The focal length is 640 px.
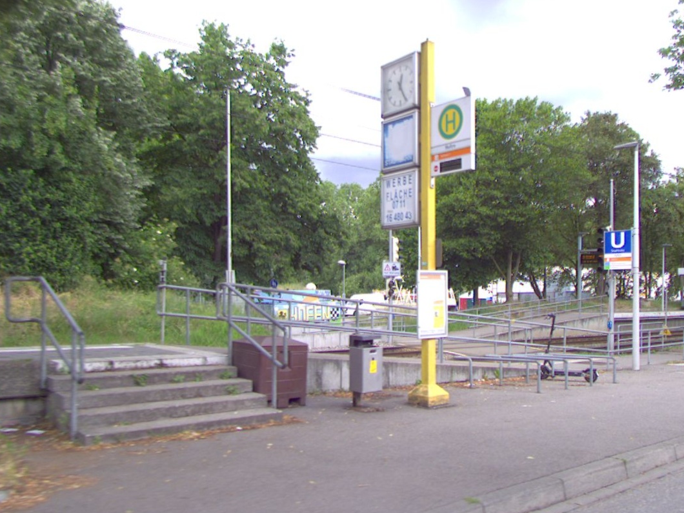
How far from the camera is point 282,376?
8073 millimetres

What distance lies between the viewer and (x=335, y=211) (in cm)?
2864

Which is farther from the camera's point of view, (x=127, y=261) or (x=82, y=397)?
(x=127, y=261)

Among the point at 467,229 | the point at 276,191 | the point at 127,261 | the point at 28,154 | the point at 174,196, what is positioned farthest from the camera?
the point at 467,229

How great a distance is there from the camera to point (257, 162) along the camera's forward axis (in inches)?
1081

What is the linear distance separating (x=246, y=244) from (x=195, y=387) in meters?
18.7

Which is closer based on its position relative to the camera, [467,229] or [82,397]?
[82,397]

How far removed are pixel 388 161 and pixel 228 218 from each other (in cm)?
2014

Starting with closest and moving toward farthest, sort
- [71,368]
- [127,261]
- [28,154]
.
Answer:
1. [71,368]
2. [28,154]
3. [127,261]

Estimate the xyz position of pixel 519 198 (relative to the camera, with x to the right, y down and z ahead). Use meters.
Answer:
(9.43, -2.94, 34.06)

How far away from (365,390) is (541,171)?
86.3 feet

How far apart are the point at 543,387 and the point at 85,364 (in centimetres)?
713

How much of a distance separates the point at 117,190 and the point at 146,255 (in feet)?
7.55

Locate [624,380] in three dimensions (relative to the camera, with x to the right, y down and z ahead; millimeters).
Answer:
(5229, 2199, 11614)

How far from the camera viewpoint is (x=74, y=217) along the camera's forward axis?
19.4 meters

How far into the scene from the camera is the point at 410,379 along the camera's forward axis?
417 inches

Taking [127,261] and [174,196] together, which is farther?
[174,196]

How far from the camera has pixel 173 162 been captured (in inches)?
1181

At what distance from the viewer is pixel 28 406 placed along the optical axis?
7006mm

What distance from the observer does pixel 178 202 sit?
81.6 ft

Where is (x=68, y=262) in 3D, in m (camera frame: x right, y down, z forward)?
(-8.23, 0.21, 19.53)

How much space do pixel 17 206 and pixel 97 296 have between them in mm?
3219

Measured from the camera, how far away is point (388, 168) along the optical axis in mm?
9311
